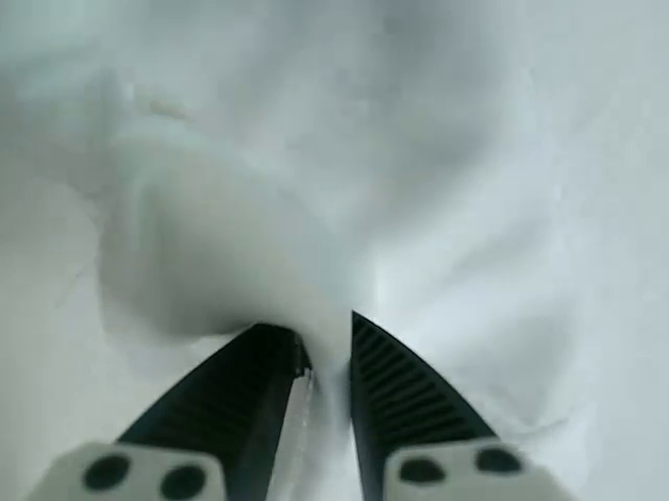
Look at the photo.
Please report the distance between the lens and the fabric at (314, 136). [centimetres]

13.7 centimetres

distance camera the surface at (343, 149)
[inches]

5.4 inches

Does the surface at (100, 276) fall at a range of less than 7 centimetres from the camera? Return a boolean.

False

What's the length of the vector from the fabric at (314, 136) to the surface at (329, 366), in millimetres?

67 millimetres

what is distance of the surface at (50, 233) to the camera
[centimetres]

14.8 centimetres

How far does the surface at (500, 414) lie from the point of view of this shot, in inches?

6.8 inches

